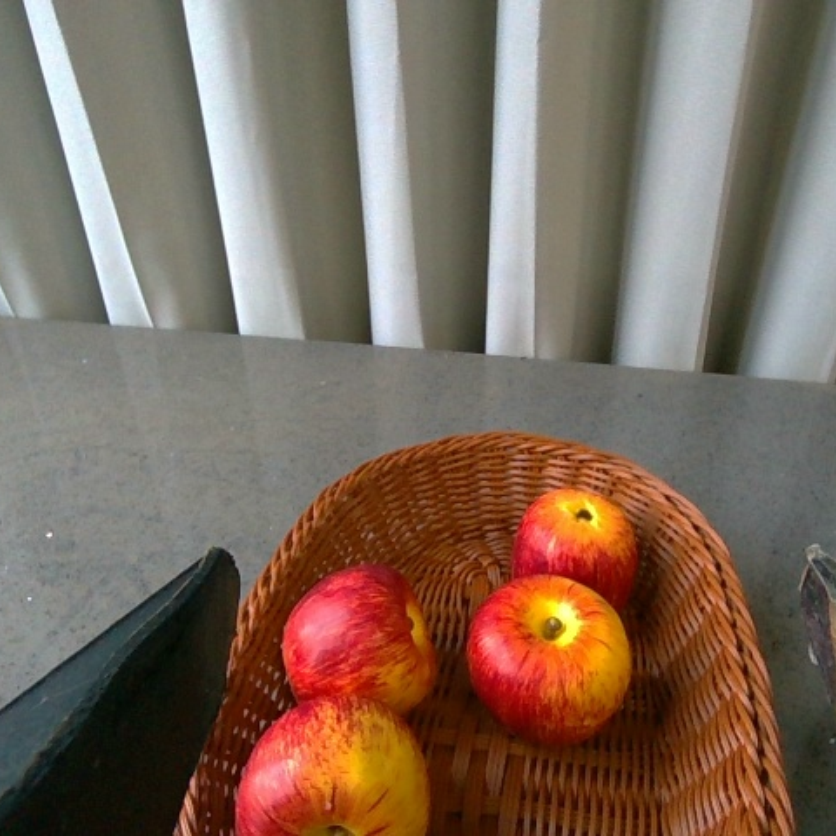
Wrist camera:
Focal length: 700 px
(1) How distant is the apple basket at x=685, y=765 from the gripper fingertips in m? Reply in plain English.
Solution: Something like 0.259 m.
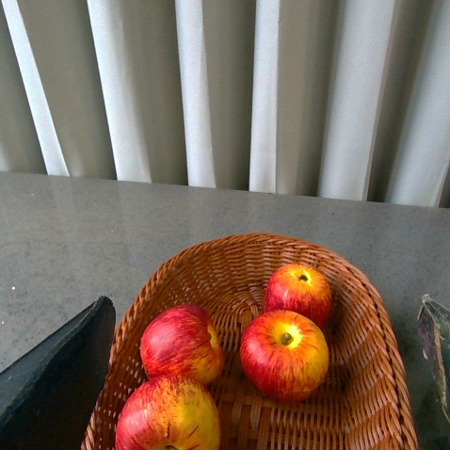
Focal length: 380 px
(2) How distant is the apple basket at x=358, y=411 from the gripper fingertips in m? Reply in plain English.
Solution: Something like 0.258 m.
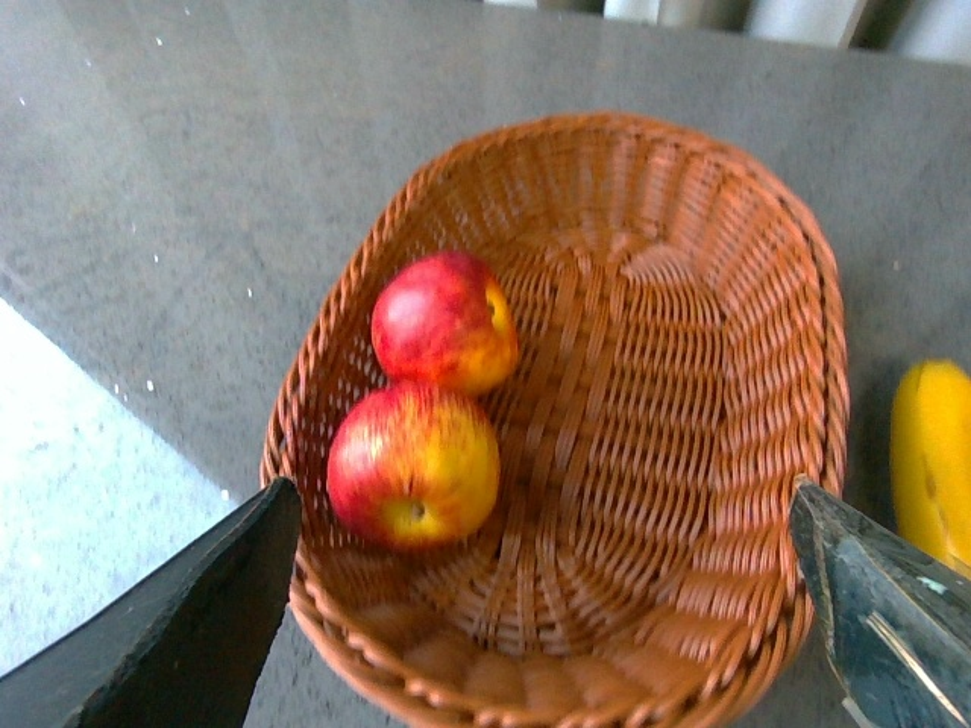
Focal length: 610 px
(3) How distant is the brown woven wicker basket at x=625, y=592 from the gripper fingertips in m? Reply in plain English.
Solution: Something like 0.187 m.
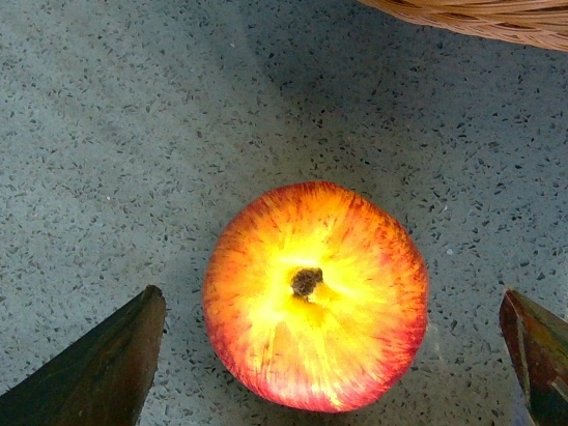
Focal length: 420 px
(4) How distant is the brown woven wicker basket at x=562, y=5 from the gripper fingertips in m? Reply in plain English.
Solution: Something like 0.106 m.
